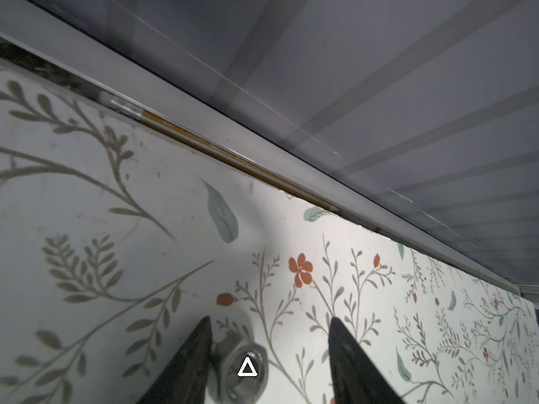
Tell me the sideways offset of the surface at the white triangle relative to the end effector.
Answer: 10 millimeters left
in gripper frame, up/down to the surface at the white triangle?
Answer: 22 millimeters down
